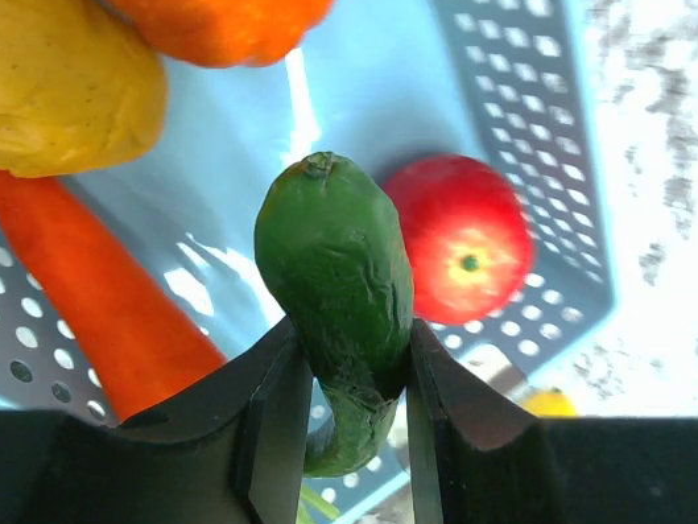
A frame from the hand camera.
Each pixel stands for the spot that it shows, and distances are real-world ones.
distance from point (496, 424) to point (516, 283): 163 mm
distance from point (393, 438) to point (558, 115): 180 mm
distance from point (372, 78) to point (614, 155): 185 mm
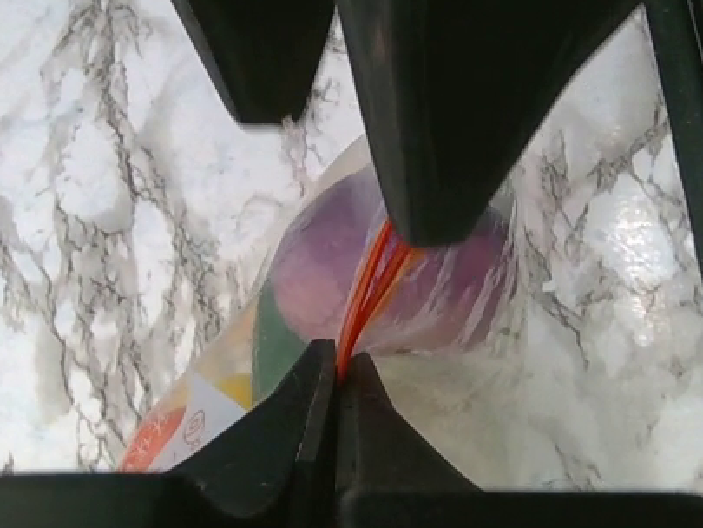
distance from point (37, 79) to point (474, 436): 355 mm
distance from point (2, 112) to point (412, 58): 453 mm
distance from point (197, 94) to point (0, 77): 144 mm
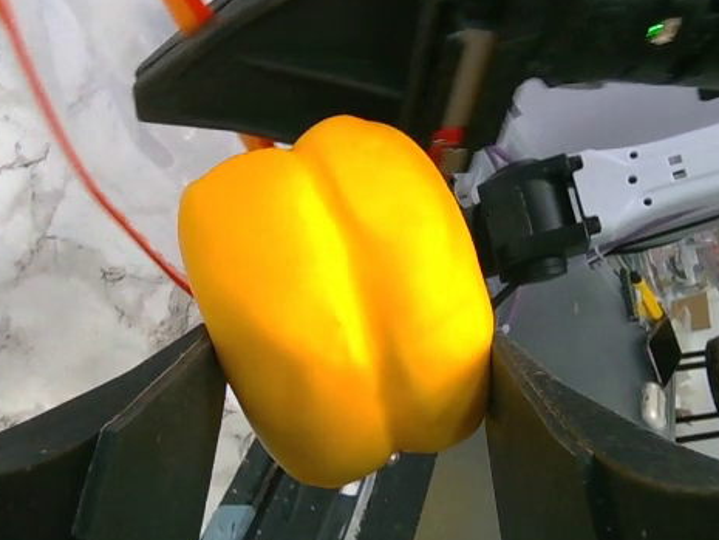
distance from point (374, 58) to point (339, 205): 64 mm
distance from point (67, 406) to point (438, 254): 72 mm
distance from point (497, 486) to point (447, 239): 53 mm
